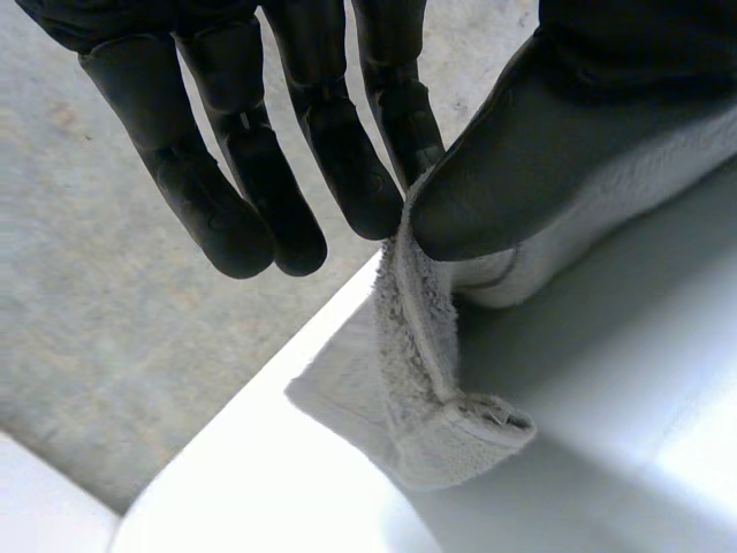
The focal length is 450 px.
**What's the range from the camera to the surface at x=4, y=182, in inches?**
Approx. 21.3 in

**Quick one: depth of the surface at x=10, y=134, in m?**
Approx. 0.541 m

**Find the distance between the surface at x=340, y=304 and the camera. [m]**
Approx. 0.635 m

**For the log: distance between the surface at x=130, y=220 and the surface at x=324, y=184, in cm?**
Approx. 26.7 cm

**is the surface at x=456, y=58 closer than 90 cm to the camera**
Yes

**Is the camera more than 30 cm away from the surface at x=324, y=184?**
Yes

